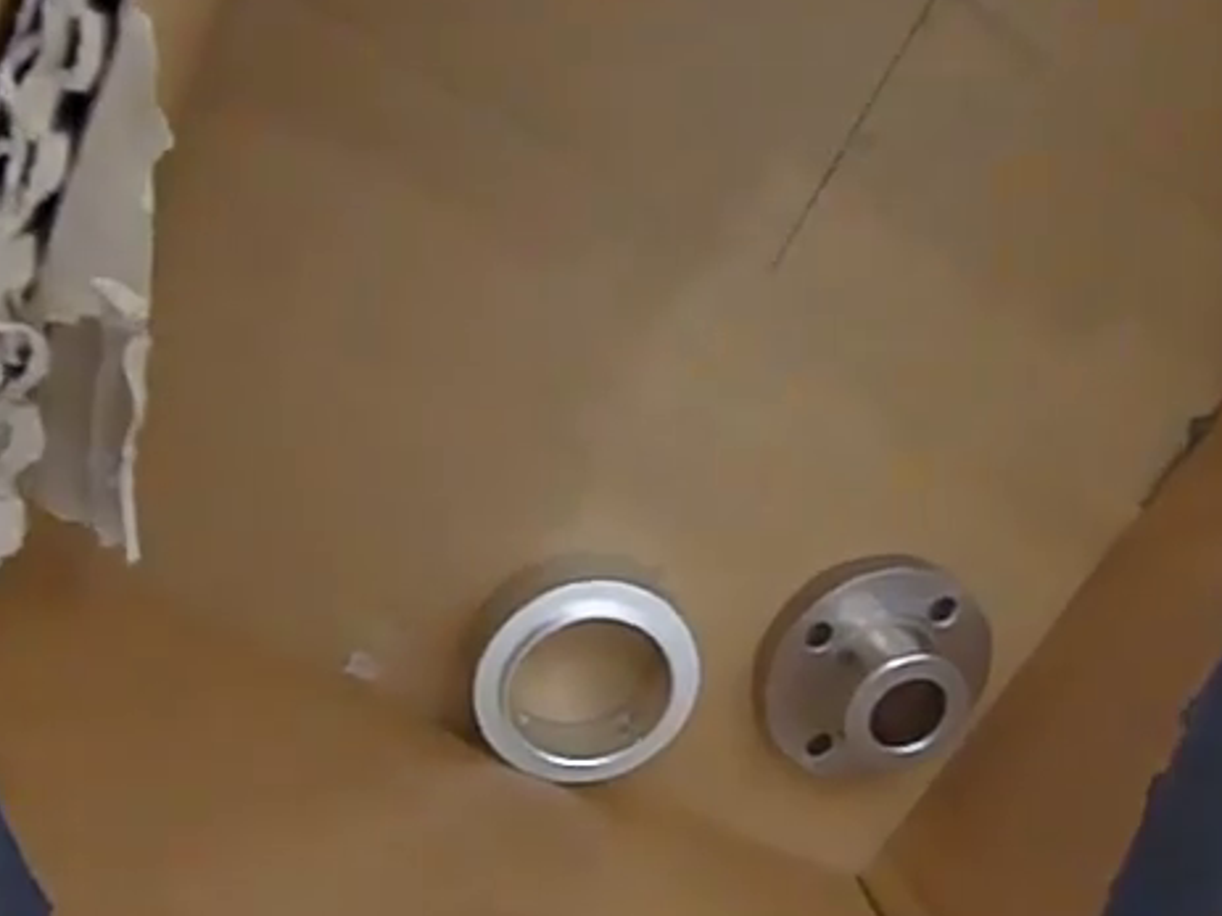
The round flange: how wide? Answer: 5.6 centimeters
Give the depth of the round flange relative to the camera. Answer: 28.2 centimeters
